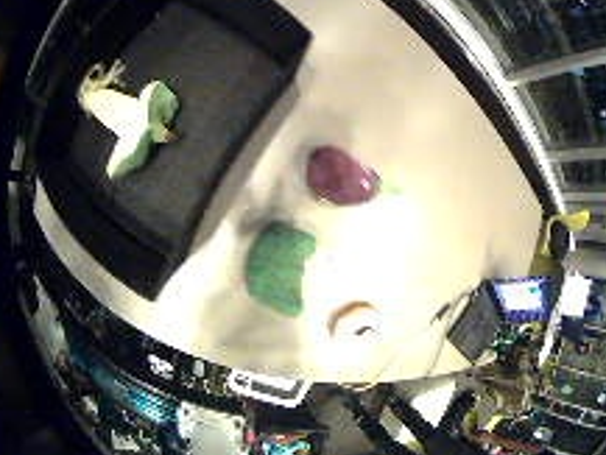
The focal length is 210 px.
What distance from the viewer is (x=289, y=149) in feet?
1.235

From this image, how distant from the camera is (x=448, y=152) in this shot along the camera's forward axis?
44.8cm

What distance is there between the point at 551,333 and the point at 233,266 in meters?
2.150

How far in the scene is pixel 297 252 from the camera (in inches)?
12.45

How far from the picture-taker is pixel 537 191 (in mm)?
1591

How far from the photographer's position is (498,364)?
0.946 m

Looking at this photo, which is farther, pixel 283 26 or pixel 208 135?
pixel 208 135

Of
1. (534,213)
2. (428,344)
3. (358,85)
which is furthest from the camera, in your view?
(534,213)

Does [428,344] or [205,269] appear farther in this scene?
[428,344]

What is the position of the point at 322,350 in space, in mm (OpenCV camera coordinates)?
(25, 274, 446)

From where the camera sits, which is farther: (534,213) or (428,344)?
(534,213)

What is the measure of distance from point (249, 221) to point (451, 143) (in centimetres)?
54.3

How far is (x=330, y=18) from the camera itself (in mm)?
337

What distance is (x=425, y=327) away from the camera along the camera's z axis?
0.512 meters

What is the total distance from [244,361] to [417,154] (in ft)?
1.987

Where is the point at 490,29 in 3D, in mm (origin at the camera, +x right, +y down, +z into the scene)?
(1498, -1852, 819)

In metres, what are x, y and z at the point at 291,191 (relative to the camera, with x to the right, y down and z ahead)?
(-0.022, -0.065, 0.389)

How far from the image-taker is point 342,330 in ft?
1.362

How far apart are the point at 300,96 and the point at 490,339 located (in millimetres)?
1111

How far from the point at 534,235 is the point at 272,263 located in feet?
4.189

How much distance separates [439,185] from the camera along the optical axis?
0.458 metres

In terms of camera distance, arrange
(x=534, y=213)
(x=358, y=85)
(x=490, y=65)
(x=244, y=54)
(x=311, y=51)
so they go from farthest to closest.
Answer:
(x=490, y=65)
(x=534, y=213)
(x=358, y=85)
(x=311, y=51)
(x=244, y=54)

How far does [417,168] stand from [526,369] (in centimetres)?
168.7
